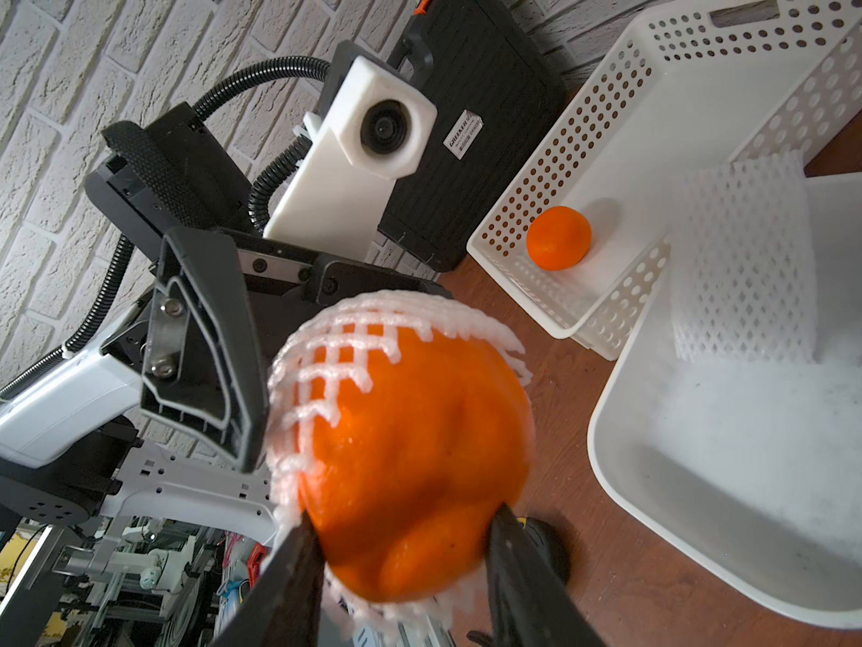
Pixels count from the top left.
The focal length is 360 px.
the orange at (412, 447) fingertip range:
2.3cm
